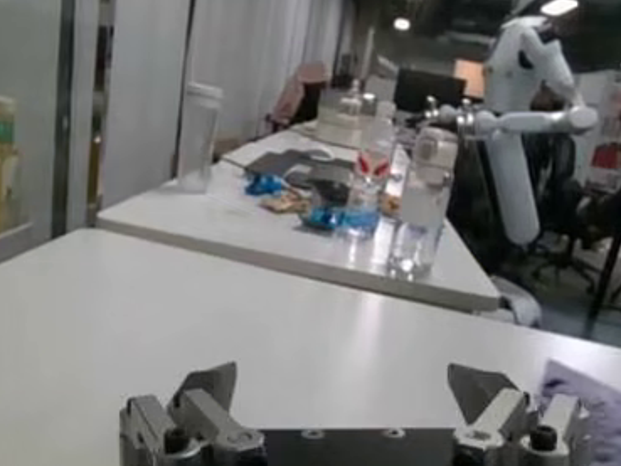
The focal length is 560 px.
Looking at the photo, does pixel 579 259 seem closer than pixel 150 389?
No

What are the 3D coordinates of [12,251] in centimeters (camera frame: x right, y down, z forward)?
(-44.0, 2.8, 81.2)

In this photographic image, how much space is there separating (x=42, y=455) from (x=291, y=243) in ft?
1.779

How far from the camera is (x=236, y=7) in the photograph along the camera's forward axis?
3765 mm

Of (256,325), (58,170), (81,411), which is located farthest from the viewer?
(58,170)

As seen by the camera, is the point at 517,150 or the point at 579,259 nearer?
the point at 517,150

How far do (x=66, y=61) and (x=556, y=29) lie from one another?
1.791 metres

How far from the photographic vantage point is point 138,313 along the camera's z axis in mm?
521

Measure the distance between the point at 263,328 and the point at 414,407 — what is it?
0.542 feet

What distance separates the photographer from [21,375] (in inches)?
15.40

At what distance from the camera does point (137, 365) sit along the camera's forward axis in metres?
0.435

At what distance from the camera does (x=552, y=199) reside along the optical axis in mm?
3736

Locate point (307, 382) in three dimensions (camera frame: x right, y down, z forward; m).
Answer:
(-0.003, 0.124, 0.457)

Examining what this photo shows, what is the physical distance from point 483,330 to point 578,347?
0.112 meters

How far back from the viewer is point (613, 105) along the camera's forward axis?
4.887 m

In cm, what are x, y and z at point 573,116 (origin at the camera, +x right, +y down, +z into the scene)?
(94.3, -41.6, 199.7)

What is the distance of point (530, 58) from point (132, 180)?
1.883 metres

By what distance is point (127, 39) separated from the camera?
2376 millimetres

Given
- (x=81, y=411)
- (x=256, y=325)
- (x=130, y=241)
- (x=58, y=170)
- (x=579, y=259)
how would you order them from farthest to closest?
1. (x=579, y=259)
2. (x=58, y=170)
3. (x=130, y=241)
4. (x=256, y=325)
5. (x=81, y=411)

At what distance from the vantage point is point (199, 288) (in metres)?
0.604

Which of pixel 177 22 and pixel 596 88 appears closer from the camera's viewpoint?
pixel 177 22

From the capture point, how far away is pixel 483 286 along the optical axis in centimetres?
78.9

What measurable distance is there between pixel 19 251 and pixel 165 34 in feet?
7.188
